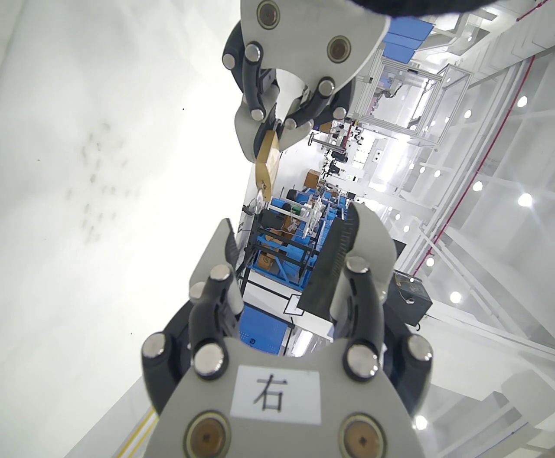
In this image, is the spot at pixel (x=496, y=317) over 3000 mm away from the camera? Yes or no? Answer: yes
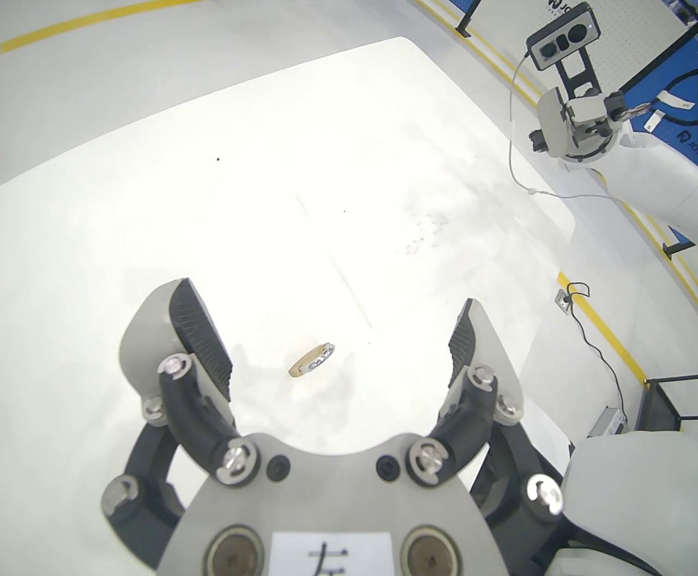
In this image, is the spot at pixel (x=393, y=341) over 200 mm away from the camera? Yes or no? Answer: yes
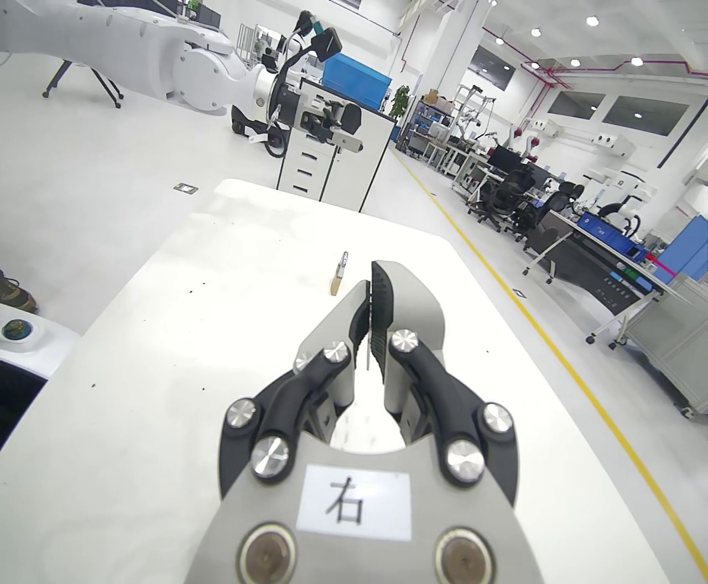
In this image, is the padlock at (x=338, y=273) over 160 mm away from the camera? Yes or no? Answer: yes
